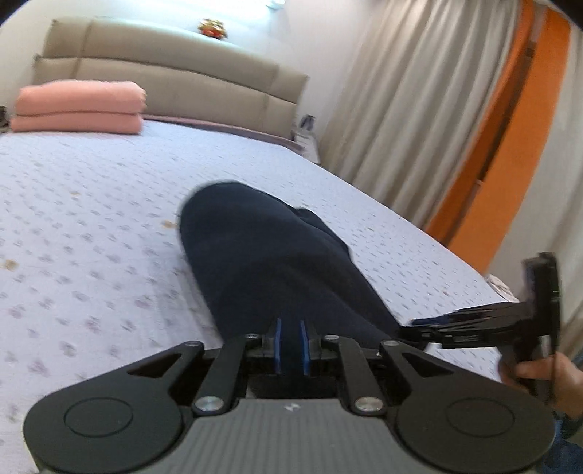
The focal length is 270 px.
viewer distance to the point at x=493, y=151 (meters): 1.26
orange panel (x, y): x=509, y=146
